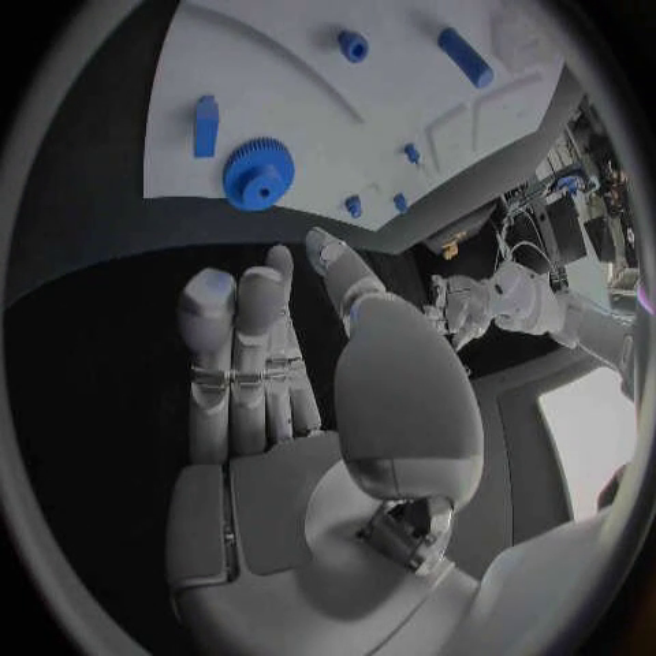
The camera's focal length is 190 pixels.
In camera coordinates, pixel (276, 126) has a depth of 10.1 cm.
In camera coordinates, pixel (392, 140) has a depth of 14.7 cm.
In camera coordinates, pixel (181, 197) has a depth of 11.6 cm.
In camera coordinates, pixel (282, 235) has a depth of 25.8 cm.
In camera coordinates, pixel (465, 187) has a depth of 30.6 cm.
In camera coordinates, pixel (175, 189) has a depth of 10.2 cm.
